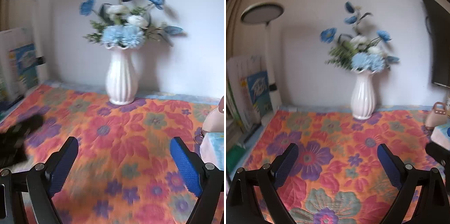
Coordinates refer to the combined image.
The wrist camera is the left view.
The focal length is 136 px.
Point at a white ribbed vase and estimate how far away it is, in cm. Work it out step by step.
Pixel: (120, 78)
Endpoints: (106, 75), (138, 79)
Size in pixels = sqrt((138 - 106)^2 + (79 - 75)^2) = 32 px
Actual size: about 9.1 cm
Depth = focal length * actual size / size in pixels = 136 * 9.1 / 32 = 38.7 cm
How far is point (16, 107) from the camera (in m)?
0.376
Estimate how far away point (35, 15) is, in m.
0.391
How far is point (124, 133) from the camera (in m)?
0.298
